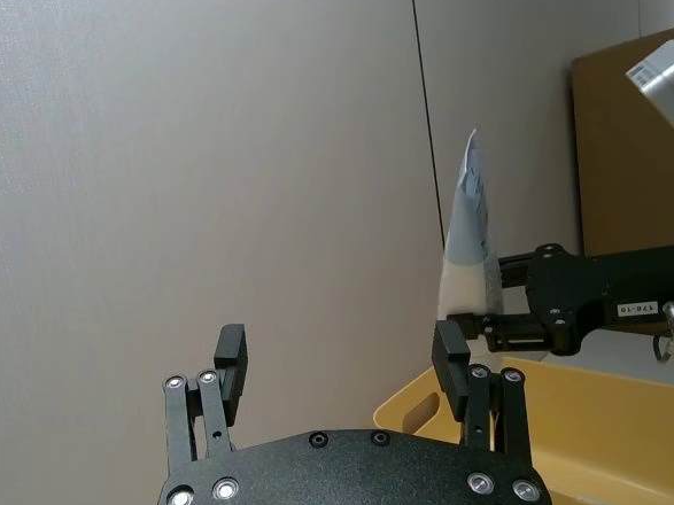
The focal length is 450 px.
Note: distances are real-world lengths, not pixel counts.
Judging from the image, how far is the spot at pixel (370, 156) from the spot at pixel (432, 38)? Roughly is fine.
approximately 8 in

Is the spot at pixel (404, 40) at less than 30 in from the camera? Answer yes or no.
yes

Check: the spot at pixel (83, 281) nearer than 7 in to camera? Answer yes or no.
no

Q: distance between the spot at pixel (618, 475) and the spot at pixel (585, 272)? Roughly is fine.
approximately 13 in

